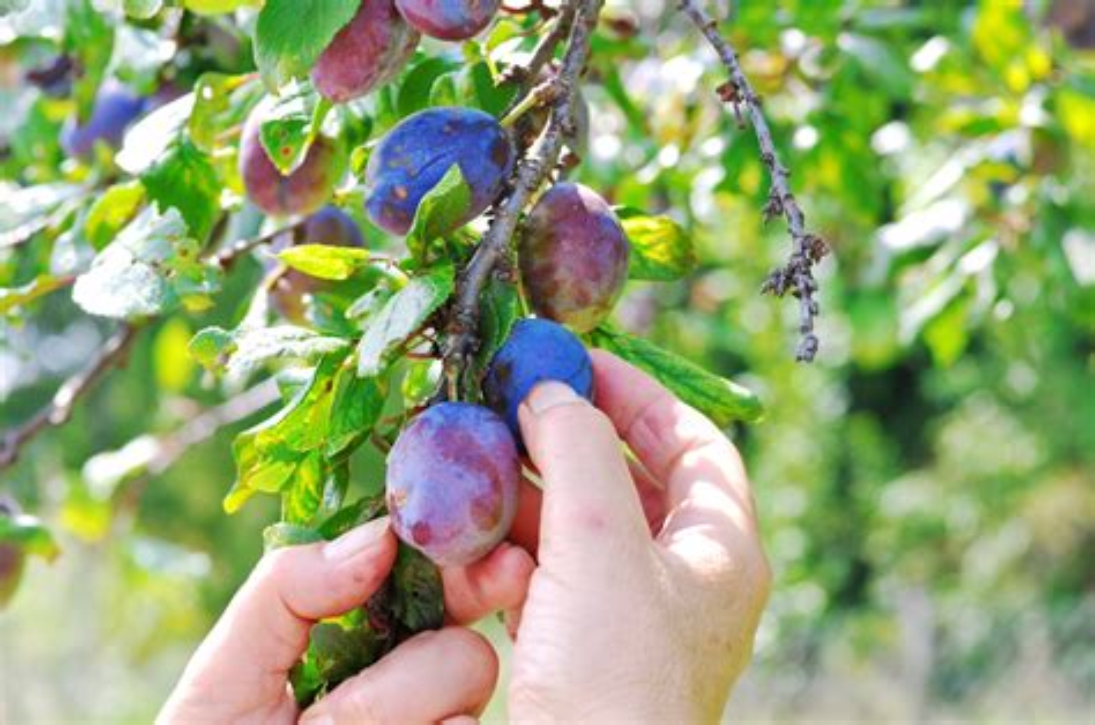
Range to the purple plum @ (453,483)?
about 0.641 m
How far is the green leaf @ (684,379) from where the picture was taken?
about 0.769 m
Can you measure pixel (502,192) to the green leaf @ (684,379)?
about 0.112 m
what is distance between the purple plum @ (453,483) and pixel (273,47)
about 0.147 m
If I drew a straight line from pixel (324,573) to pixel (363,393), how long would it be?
about 0.054 m
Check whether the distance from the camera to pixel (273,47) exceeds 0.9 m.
no
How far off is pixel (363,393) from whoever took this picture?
about 0.677 m
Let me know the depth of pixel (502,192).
about 0.690 m
